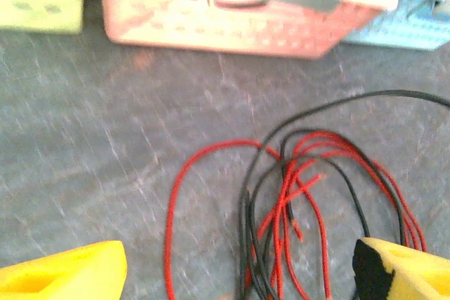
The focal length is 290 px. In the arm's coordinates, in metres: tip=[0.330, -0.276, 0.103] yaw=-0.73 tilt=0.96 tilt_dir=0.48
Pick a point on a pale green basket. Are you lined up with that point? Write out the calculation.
Pale green basket: pixel (41, 1)
Going straight down, the gripper lands at: (171, 264)
Offset right in the picture ≈ -0.091 m
Offset up in the picture ≈ 0.135 m
Picture right, in the arm's axes = (cos(yaw), sin(yaw)) = (cos(-0.73), sin(-0.73)) = (0.745, -0.667)
Picture up, in the arm's axes = (-sin(yaw), cos(yaw)) = (0.667, 0.745)
Move = offset right × picture right + offset up × picture up = -0.091 × (0.745, -0.667) + 0.135 × (0.667, 0.745) = (0.022, 0.161) m
Target = tip + move = (0.330, -0.276) + (0.022, 0.161) = (0.352, -0.115) m
Length of the move = √(0.022² + 0.161²) = 0.162 m
Lined up (within 0.02 m)? 0.162 ≥ 0.02, so no
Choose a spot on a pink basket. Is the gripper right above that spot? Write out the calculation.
Pink basket: pixel (295, 12)
Going straight down, the gripper lands at: (171, 264)
Offset right in the picture ≈ 0.060 m
Offset up in the picture ≈ 0.162 m
Picture right, in the arm's axes = (cos(yaw), sin(yaw)) = (cos(-0.73), sin(-0.73)) = (0.745, -0.667)
Picture up, in the arm's axes = (-sin(yaw), cos(yaw)) = (0.667, 0.745)
Move = offset right × picture right + offset up × picture up = 0.060 × (0.745, -0.667) + 0.162 × (0.667, 0.745) = (0.153, 0.081) m
Target = tip + move = (0.330, -0.276) + (0.153, 0.081) = (0.483, -0.195) m
Length of the move = √(0.153² + 0.081²) = 0.173 m
Lined up (within 0.02 m)? 0.173 ≥ 0.02, so no
